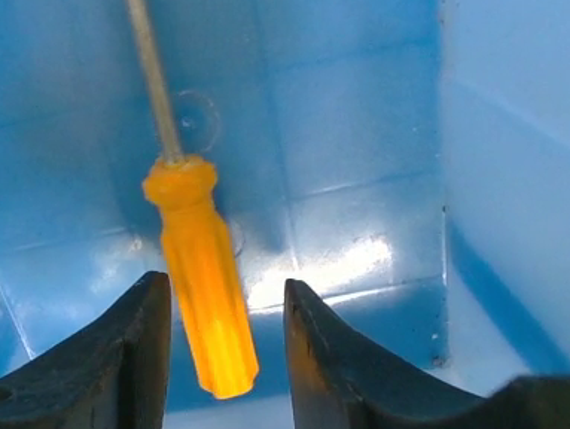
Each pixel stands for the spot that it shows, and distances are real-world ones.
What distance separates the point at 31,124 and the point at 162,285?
52 mm

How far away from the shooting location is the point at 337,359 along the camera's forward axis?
9.8 centimetres

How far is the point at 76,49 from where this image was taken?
13.2 cm

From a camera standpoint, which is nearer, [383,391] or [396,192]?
[383,391]

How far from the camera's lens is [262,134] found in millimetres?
147

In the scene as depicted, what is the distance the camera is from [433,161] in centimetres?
15.6

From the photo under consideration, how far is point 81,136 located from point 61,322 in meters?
0.057

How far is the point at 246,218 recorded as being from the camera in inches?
6.17

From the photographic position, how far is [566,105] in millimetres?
99

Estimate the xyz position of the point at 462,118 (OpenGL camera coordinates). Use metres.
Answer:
(0.041, 0.022, -0.140)

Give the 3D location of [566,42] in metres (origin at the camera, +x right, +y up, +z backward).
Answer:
(0.043, 0.027, -0.095)

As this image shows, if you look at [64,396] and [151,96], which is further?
[151,96]

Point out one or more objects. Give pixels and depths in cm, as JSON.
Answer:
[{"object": "bin", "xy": [555, 35], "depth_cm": 9.8}, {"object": "screwdriver", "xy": [201, 265], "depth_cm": 14.3}]

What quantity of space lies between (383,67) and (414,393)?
0.284ft

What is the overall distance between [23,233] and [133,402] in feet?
0.232

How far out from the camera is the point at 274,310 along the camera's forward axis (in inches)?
6.73

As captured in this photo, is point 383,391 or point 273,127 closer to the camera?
point 383,391

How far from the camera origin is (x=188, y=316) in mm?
149
